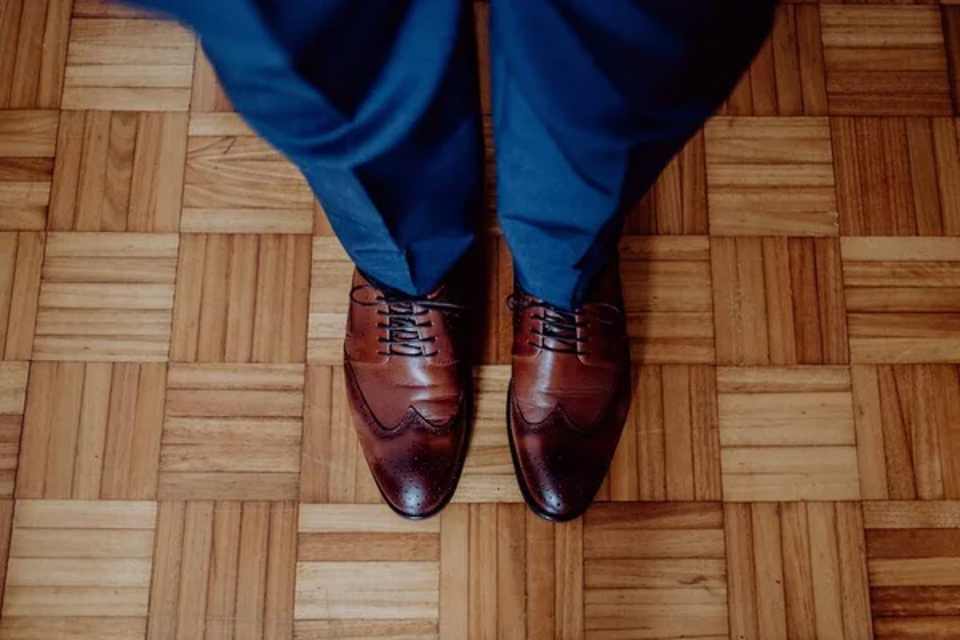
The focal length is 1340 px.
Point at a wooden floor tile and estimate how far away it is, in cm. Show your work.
Location: (92, 431)
Edges: (16, 493), (165, 368)
Size in the image = √((165 - 16)² + (493 - 368)²) = 194 px
True size ≈ 17.5 cm
Distance from the camera = focal length × true size / size in the image = 1340 × 17.5 / 194 = 120.9 cm
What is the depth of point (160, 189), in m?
1.27
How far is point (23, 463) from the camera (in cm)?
120.2
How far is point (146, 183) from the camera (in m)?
1.27
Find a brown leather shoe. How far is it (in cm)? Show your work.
Location: (568, 397)
Edges: (552, 519), (610, 266)
Size in the image = √((610 - 552)² + (519 - 266)²) = 260 px
True size ≈ 22.3 cm
Distance from the camera = focal length × true size / size in the image = 1340 × 22.3 / 260 = 114.9 cm
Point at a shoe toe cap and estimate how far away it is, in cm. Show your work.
Location: (416, 482)
Edges: (375, 480), (455, 484)
Size in the image = √((455 - 375)² + (484 - 480)²) = 80 px
True size ≈ 6.9 cm
Distance from the camera = focal length × true size / size in the image = 1340 × 6.9 / 80 = 115.6 cm
